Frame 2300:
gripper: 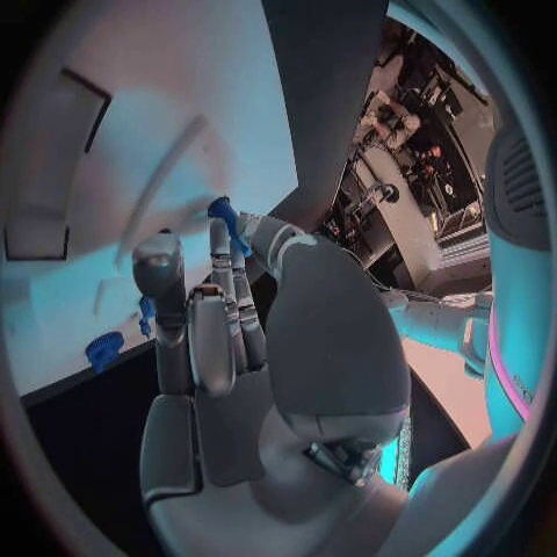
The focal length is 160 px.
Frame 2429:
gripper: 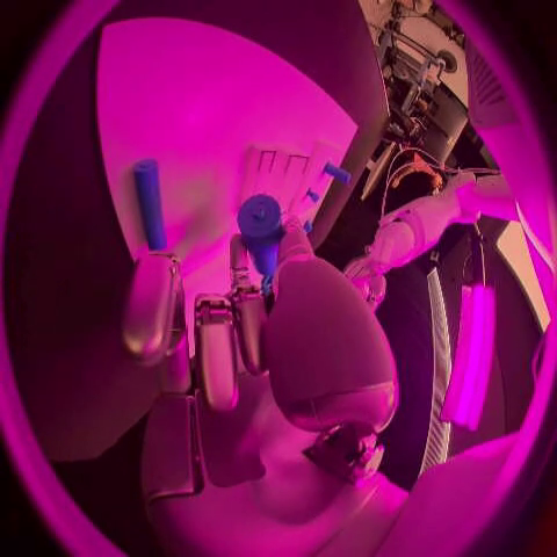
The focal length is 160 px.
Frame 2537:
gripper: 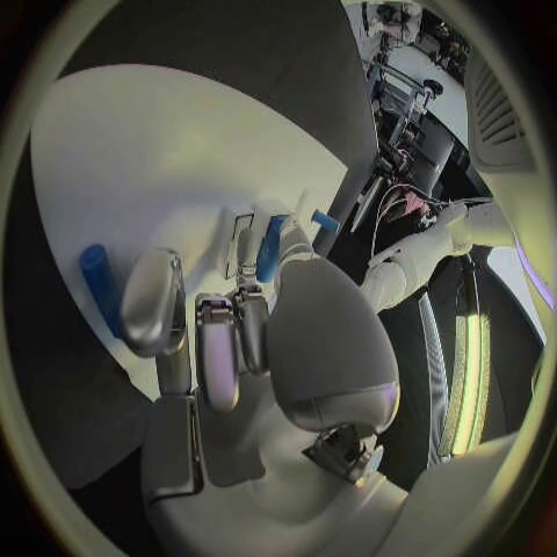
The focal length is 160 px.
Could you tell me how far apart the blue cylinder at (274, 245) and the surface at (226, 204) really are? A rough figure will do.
about 0.05m
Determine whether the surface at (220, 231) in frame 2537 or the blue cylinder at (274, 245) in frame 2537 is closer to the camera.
the surface at (220, 231) in frame 2537
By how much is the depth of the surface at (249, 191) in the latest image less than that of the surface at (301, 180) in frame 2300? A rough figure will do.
0.08m
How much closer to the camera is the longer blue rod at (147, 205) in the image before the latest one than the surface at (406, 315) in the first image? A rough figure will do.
0.26m
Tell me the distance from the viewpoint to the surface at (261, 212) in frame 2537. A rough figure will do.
about 0.13m
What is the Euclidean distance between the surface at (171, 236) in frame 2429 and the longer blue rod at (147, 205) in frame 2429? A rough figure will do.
about 0.04m
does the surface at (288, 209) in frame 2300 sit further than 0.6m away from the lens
no
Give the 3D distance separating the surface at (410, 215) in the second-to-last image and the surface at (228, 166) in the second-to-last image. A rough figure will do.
about 0.43m
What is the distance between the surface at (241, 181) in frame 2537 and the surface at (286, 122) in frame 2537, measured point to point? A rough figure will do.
about 0.06m
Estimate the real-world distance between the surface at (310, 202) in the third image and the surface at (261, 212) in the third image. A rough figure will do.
about 0.13m
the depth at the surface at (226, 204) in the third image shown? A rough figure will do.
about 0.11m
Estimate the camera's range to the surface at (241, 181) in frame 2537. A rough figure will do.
about 0.11m
